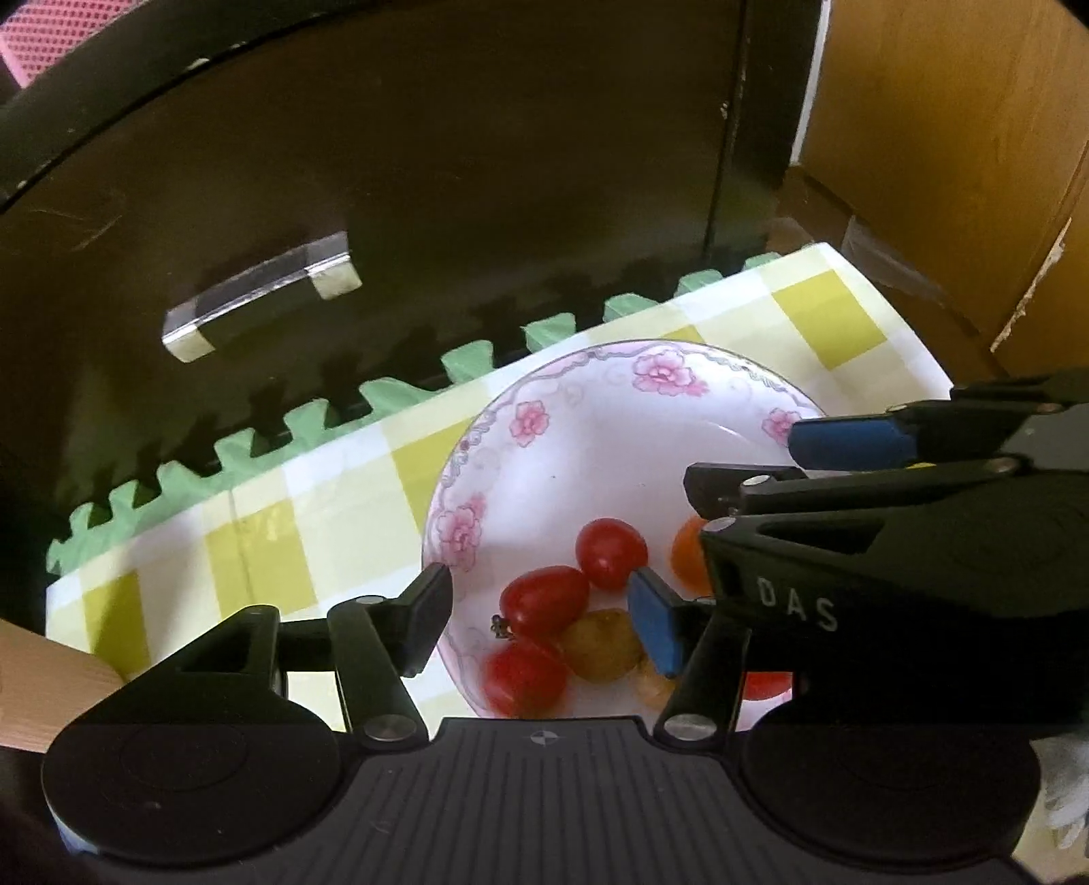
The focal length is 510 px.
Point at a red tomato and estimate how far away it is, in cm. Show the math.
Pixel: (610, 548)
Edges: (586, 576), (632, 527)
Span in the image = √((632 - 586)² + (576 - 527)²) = 67 px
True span ≈ 2.5 cm
Depth = focal length × true span / span in the image = 510 × 2.5 / 67 = 19.0 cm
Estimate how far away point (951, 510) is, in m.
0.060
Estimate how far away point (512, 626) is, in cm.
17.8
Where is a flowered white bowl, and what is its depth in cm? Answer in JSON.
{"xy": [599, 431], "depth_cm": 22.6}
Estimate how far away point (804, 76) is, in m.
0.173
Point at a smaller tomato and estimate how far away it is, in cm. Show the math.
Pixel: (546, 600)
Edges: (506, 621), (587, 580)
Span in the image = √((587 - 506)² + (621 - 580)²) = 91 px
True span ≈ 3.4 cm
Depth = focal length × true span / span in the image = 510 × 3.4 / 91 = 19.1 cm
